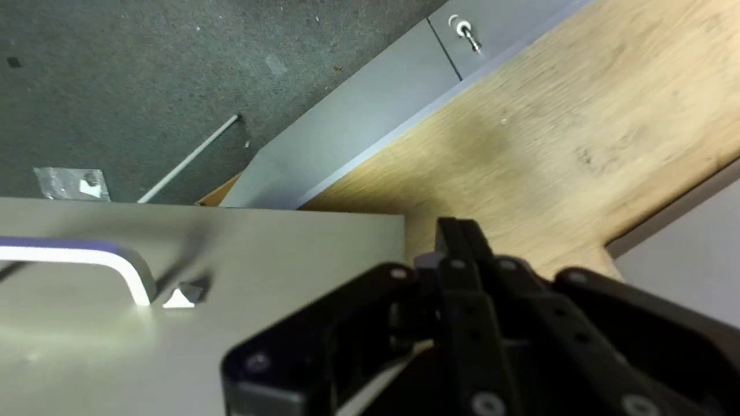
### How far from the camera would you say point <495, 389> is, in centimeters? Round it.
Estimated at 7 cm.

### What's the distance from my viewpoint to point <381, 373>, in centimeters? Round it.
Approximately 12 cm.

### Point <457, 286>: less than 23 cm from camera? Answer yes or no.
yes

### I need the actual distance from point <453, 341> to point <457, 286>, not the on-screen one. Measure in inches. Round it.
They're about 1 in apart.

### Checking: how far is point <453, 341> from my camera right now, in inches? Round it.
About 3 in from the camera.

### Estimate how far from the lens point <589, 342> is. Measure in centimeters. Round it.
I'd estimate 9 cm.

